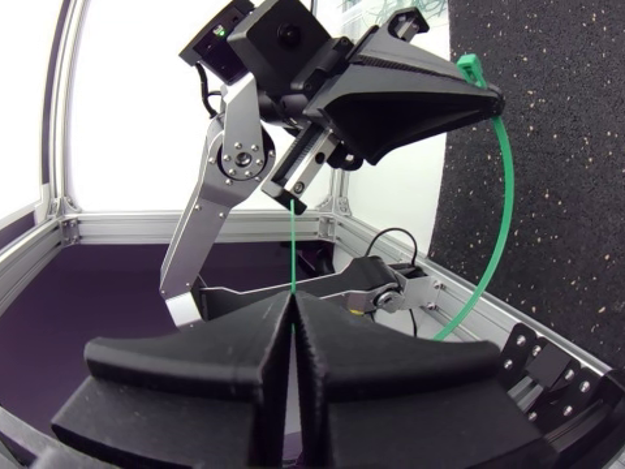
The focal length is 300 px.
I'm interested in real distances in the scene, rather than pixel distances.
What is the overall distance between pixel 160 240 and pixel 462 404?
73.6 cm

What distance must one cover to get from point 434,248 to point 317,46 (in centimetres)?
42.5

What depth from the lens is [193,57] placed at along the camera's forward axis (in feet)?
0.569

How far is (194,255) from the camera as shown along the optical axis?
0.963ft

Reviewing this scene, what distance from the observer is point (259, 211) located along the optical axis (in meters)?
0.743

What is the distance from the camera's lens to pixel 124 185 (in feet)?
2.017

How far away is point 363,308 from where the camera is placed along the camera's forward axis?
0.413 m

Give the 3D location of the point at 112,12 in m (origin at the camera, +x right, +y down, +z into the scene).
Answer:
(-0.494, -0.553, 0.452)

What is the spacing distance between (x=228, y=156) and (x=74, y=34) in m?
0.687

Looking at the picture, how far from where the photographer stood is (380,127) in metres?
0.143

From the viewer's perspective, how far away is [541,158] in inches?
11.40

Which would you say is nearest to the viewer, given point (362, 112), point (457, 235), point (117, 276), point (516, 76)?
point (362, 112)

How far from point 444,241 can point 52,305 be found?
8.554 ft

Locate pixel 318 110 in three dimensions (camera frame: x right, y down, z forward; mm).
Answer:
(3, -61, 136)

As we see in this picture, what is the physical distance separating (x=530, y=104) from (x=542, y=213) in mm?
144

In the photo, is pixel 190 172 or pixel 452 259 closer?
pixel 452 259

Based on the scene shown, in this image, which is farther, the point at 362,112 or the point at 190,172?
the point at 190,172

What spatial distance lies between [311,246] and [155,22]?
0.820m

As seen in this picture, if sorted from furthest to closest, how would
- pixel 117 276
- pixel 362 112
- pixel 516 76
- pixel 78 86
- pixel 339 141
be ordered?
pixel 117 276, pixel 78 86, pixel 516 76, pixel 339 141, pixel 362 112

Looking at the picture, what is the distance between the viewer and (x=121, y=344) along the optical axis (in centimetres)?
3.9

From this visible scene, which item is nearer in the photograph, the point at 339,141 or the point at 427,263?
the point at 339,141

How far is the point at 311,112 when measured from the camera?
14.4 cm

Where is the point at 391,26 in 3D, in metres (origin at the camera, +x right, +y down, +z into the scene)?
(0.055, -0.137, 0.157)
